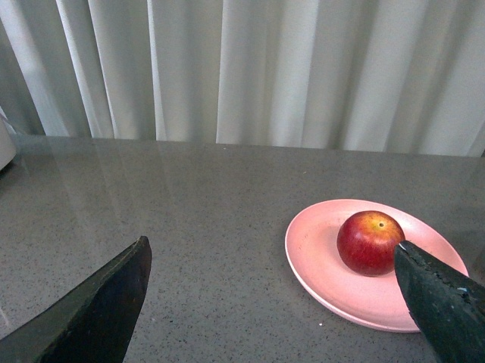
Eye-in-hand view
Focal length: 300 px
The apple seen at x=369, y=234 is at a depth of 14.0 in.
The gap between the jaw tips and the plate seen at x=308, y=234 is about 14.3 in.
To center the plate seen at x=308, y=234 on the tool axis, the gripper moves 3.6 in right and 8.6 in down.
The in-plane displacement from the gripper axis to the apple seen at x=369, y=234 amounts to 5.6 in right and 6.2 in down.
